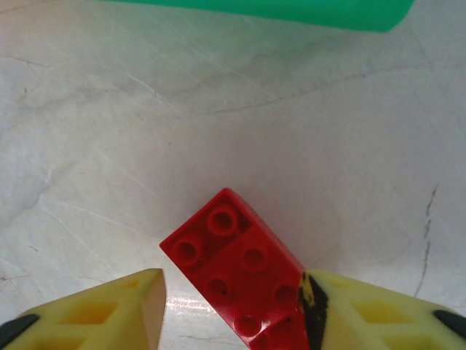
Compute the left/right, up/down and forward/back components of the move to the red lego, in the hand frame. Give it in inches. Tell me briefly.
=> Roughly 0.1in left, 0.3in up and 0.3in forward.
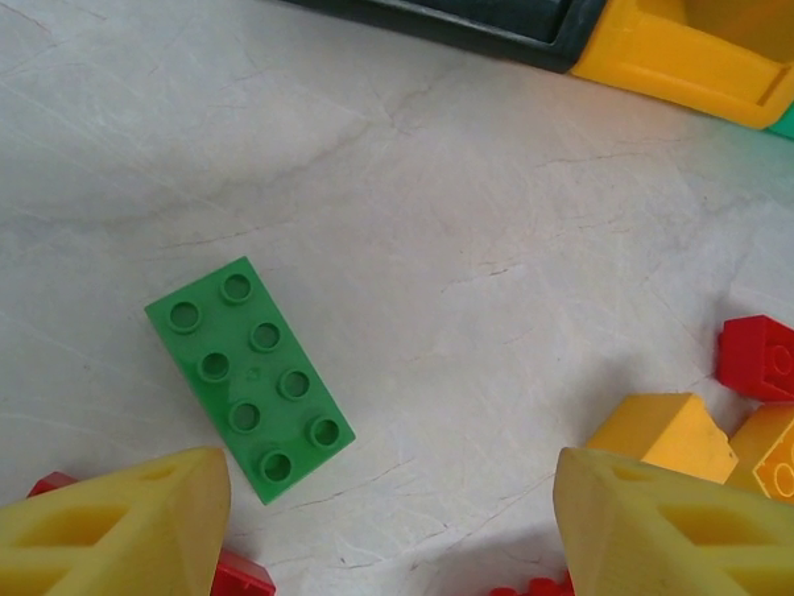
Compute the left/right, up/down and forward/back components of the move to the orange bin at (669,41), in the hand frame. Give it in inches. Tell me briefly.
=> Roughly 4.5in right, 2.7in up and 6.5in forward.
